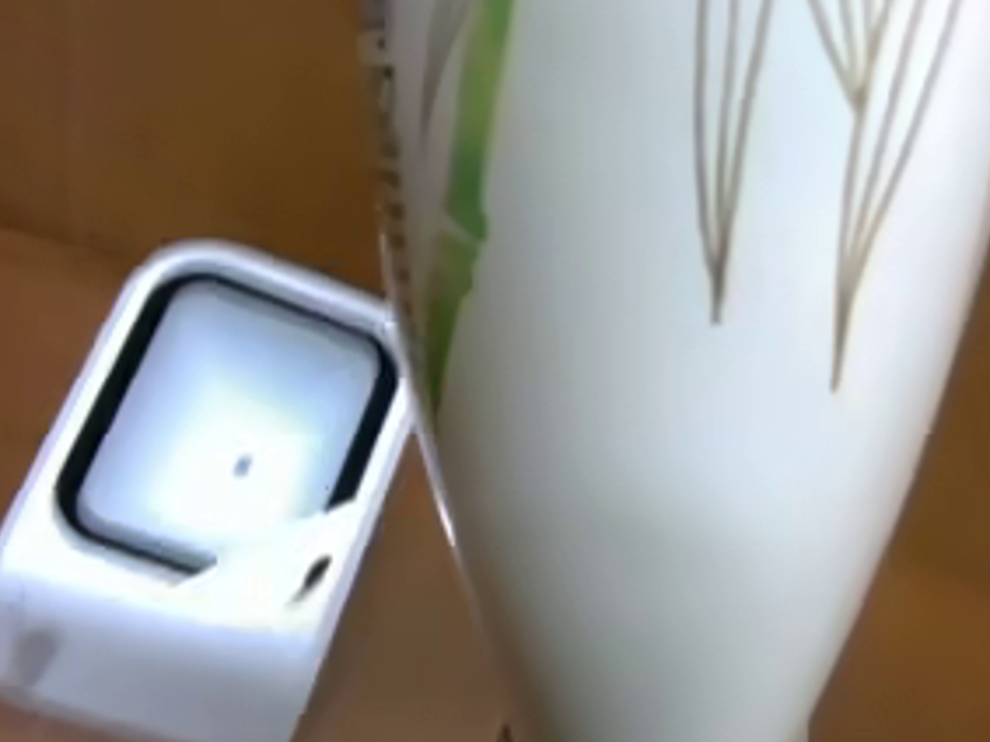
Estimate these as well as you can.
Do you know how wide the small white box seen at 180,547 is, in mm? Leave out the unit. 87
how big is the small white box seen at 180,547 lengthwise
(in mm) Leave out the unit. 141
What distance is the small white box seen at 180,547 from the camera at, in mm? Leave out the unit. 300
